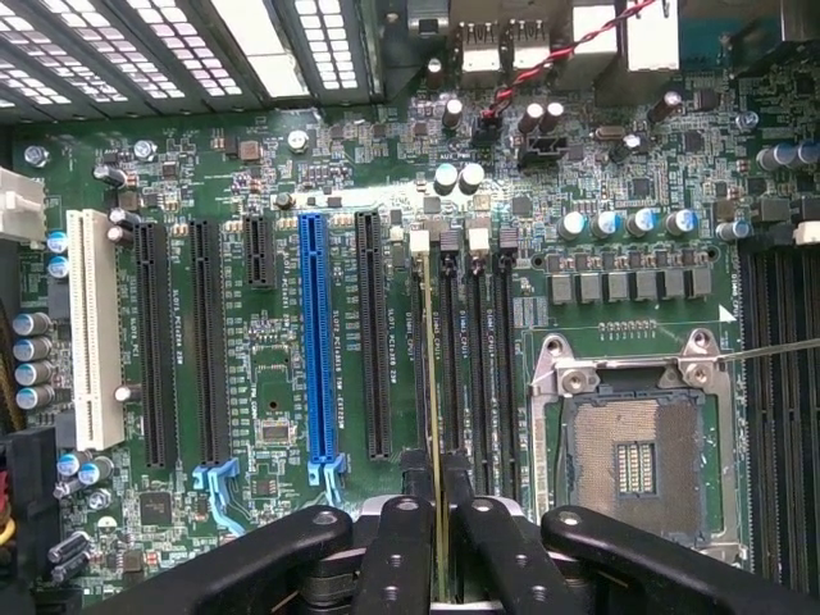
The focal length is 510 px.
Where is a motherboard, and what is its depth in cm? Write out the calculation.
Position in the image: (286, 300)
Edge pixels: (31, 354), (741, 316)
Apparent size = sqrt((741 - 31)^2 + (354 - 316)^2) = 711 px
Physical size: about 26.8 cm
Distance = focal length * physical size / apparent size = 510 * 26.8 / 711 = 19.2 cm
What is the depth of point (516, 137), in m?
0.192
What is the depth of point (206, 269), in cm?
18.7
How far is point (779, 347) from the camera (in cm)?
18.3
